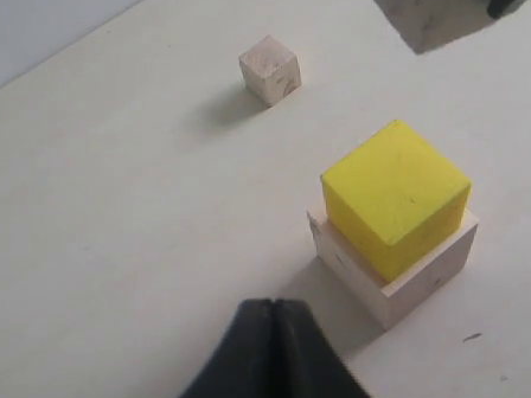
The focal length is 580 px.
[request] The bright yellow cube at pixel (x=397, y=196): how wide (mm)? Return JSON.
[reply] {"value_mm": 75}
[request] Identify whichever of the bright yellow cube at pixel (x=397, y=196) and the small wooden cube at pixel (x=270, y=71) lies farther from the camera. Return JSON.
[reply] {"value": "small wooden cube"}
